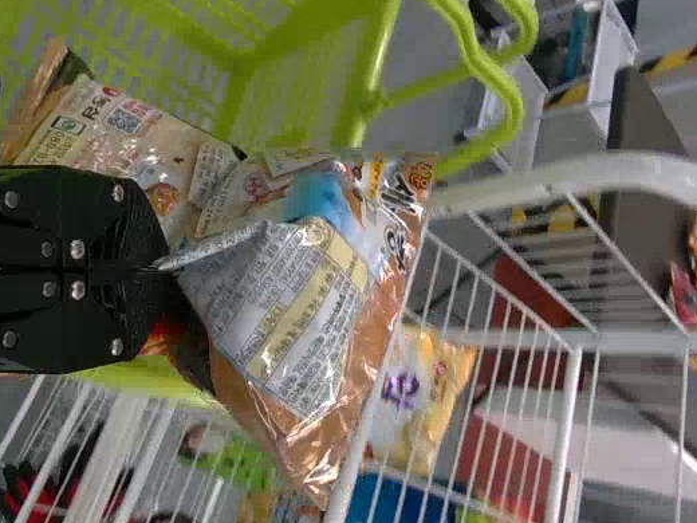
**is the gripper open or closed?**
it's closed, with its jaws pinched together.

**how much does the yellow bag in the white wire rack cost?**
can't tell from the photo

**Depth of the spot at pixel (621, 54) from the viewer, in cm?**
192.8 cm

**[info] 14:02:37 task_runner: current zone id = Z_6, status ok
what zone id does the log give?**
Z_6

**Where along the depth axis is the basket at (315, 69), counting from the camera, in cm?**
42.4 cm

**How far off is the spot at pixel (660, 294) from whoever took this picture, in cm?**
116.3 cm

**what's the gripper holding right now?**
a shiny snack bag

